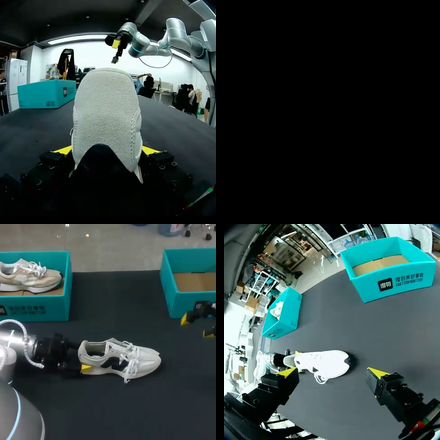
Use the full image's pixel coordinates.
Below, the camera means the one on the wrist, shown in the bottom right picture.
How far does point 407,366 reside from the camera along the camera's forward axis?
8.43 inches

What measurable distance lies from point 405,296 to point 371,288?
0.498 ft

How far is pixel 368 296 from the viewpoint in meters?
0.33

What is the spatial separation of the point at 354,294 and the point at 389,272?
0.706 ft

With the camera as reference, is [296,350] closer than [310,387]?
No

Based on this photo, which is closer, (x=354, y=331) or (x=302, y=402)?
(x=354, y=331)

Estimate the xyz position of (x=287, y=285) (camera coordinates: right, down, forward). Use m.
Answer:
(-1.547, -1.654, 2.756)

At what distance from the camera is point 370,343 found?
1.021 ft

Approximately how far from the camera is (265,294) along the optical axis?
10.074ft

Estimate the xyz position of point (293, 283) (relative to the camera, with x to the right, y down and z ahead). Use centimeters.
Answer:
(-136.0, -175.8, 287.4)

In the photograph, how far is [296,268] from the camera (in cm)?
397.5

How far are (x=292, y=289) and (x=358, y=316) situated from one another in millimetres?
530

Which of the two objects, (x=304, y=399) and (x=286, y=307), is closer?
(x=304, y=399)

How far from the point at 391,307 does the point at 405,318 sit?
0.231 feet

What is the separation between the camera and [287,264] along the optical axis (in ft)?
12.99

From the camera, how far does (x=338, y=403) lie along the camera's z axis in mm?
295

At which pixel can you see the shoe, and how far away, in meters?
(322, 361), 0.308 meters

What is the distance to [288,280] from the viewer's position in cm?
268.4
